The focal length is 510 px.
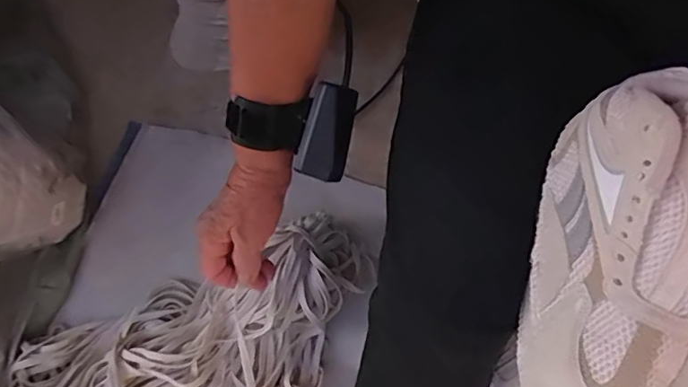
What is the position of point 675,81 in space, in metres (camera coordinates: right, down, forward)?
(0.182, -0.061, 0.270)

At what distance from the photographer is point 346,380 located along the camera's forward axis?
0.663 m

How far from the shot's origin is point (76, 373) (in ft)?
2.033

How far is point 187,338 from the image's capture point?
62.3cm

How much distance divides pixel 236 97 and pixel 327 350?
1.272ft

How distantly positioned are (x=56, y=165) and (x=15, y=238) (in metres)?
0.100

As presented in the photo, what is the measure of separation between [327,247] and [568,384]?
379 mm

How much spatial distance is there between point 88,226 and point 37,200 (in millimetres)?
75

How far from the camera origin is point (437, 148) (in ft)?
1.287

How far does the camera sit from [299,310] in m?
0.596

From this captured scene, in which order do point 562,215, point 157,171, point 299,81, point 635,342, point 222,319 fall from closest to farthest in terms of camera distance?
1. point 635,342
2. point 562,215
3. point 299,81
4. point 222,319
5. point 157,171

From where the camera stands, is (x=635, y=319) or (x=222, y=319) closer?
(x=635, y=319)

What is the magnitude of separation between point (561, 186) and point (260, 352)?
16.86 inches

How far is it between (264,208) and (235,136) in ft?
0.198

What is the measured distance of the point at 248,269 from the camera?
1.425 feet

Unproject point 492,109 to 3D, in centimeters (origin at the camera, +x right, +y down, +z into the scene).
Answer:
(11.1, -6.3, 37.5)

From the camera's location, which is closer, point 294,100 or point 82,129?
point 294,100

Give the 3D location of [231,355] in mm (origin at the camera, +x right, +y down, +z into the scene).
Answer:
(-129, 185, 614)

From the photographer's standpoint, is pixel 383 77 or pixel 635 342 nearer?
pixel 635 342

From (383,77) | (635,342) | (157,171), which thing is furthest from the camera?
(383,77)

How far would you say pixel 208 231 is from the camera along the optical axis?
1.357 feet

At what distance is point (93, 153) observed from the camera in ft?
2.430

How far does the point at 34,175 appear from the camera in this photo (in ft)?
2.152
